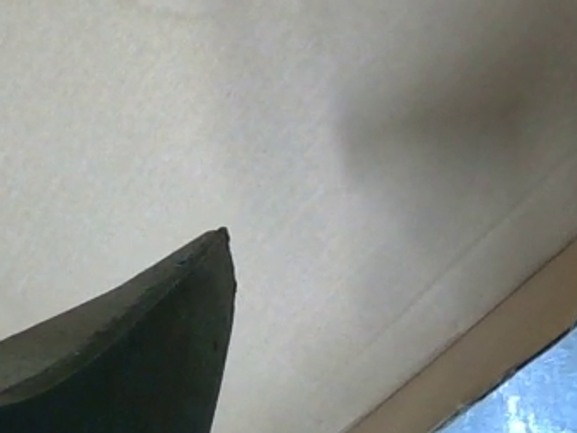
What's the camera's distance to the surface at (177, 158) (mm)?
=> Around 199 mm
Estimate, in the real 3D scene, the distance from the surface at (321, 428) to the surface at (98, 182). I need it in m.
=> Around 0.10 m
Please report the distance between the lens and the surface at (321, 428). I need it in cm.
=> Around 23 cm
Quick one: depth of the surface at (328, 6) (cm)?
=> Around 16 cm
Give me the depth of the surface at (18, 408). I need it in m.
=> Around 0.08 m
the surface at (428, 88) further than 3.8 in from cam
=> Yes
